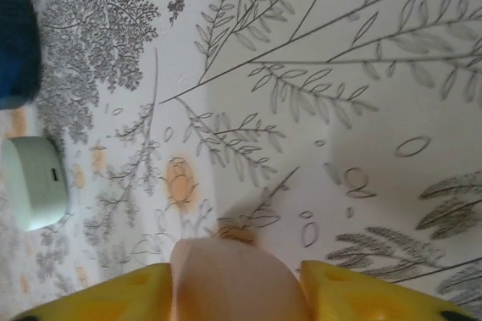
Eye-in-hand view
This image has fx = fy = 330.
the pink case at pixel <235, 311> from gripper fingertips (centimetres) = 1.9
